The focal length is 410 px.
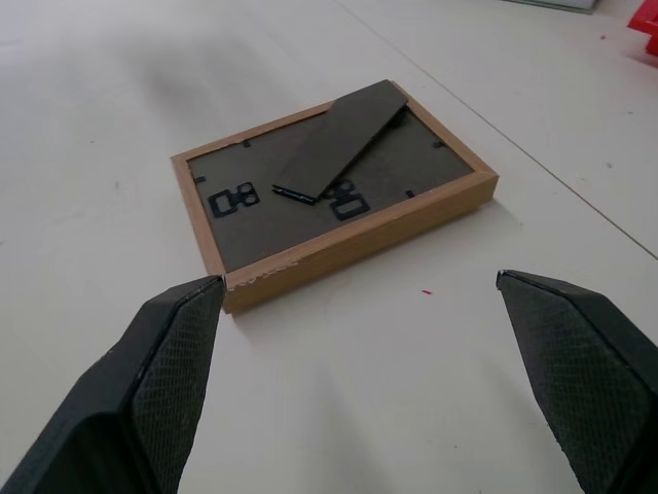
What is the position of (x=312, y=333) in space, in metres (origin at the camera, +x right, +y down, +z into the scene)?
(-0.005, 0.042, 0.193)

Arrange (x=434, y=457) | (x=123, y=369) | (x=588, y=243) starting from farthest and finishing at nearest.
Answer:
(x=588, y=243) → (x=434, y=457) → (x=123, y=369)

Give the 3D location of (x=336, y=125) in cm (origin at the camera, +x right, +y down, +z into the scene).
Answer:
(0.8, -7.3, 24.5)

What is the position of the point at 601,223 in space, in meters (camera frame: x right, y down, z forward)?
(0.146, -0.012, 0.210)

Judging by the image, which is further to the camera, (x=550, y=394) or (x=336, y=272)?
(x=336, y=272)

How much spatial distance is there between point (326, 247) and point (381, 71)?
19.7 cm

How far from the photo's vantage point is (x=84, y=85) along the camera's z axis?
0.36 meters

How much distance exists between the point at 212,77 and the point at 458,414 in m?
0.32

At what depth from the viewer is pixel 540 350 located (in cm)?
8.6

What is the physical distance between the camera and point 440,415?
158 mm

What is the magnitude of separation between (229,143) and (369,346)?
15.1 centimetres

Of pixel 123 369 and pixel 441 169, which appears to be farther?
pixel 441 169

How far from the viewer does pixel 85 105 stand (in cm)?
33.9

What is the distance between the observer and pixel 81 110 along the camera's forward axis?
0.33 metres

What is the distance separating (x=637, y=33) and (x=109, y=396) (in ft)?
1.38

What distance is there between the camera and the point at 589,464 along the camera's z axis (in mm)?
69

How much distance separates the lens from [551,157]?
24.3 centimetres

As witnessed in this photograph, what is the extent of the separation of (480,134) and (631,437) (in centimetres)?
23.5

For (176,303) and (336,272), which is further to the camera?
(336,272)

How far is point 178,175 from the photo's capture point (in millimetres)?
235

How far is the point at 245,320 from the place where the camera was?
20.0 centimetres

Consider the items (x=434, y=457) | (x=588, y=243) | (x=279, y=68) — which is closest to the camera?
(x=434, y=457)

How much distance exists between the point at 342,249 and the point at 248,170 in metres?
0.08
